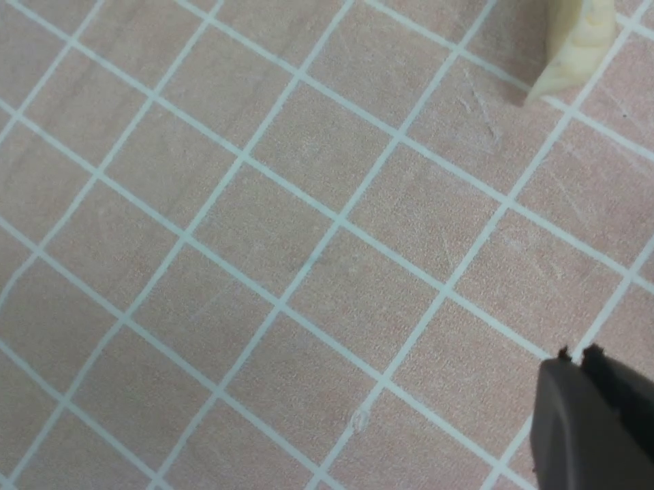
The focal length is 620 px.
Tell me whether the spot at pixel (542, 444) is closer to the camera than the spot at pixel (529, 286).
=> yes
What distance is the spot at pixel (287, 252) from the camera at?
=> 24.6 centimeters
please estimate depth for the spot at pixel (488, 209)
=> 23.4 centimeters
